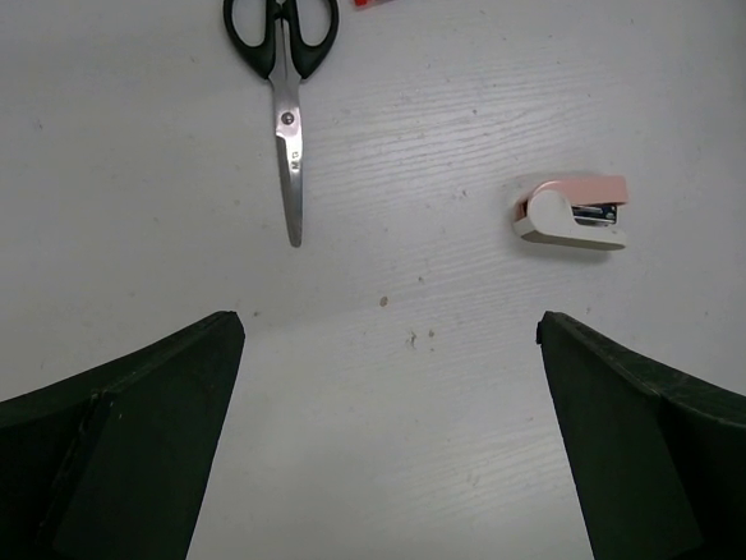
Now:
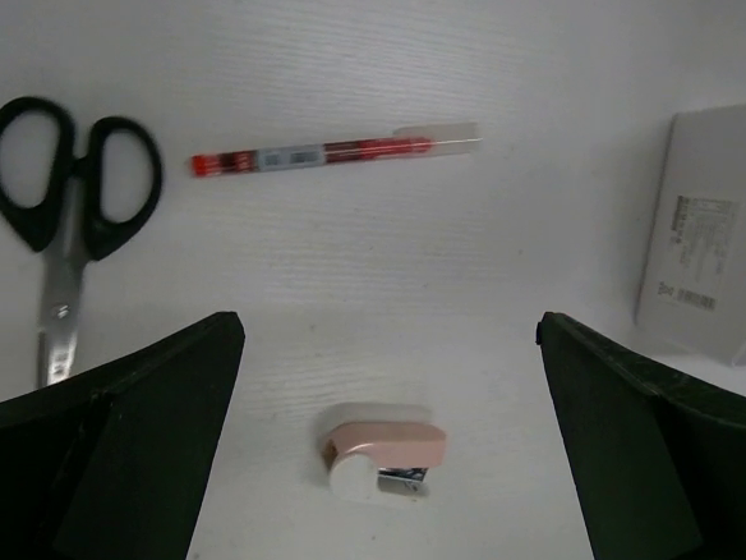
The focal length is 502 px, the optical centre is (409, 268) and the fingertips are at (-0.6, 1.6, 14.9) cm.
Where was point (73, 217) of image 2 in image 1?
[284, 47]
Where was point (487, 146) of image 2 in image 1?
out of view
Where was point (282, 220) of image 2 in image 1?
[429, 29]
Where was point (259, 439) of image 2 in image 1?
[457, 215]
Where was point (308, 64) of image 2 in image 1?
out of view
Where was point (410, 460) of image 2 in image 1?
[599, 197]
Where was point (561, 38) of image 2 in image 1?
out of view
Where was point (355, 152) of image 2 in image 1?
out of view
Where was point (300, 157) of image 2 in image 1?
out of view
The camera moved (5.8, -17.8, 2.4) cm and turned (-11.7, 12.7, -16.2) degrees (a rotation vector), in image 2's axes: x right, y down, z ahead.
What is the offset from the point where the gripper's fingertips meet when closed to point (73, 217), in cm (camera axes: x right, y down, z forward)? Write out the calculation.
In image 1: (284, 47)
Lens distortion: small
Without the rotation = (284, 47) rotated by (11.7, -12.7, 16.2) degrees = (232, -164)
Shift in y = -164 − 217 = -381 px
Pixels from centre = -164 − 268 = -432 px
Depth = (focal length × move down − pixels from centre × move ahead) / shift = (502 × (-17.8) − (-432) × 2.4) / (-381) = (-8935.6 − (-1036.8)) / (-381) = -7898.8 / (-381) = 20.7 cm
Right of the camera ≈ -14.1 cm
Down from the camera ≈ -2.1 cm
From the fingertips = (right, down, depth) − fingertips = (-14.1, -2.1, 20.7) − (-0.6, 1.6, 14.9) = (-13.5, -3.7, 5.8) cm
Between the fingers? no
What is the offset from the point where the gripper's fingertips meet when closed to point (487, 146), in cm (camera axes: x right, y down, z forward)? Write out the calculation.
In image 1: out of view, so can't triangulate
Estimated depth ≈ 26.8 cm
Right of the camera = (x − centre x) × depth / focal length = (487 − 409) × 26.8 / 502 = 4.2 cm
Down from the camera = (y − centre y) × depth / focal length = (146 − 268) × 26.8 / 502 = -6.5 cm
From the fingertips = (right, down, depth) − fingertips = (4.2, -6.5, 26.8) − (-0.6, 1.6, 14.9) = (4.8, -8.1, 11.9) cm
Between the fingers? no
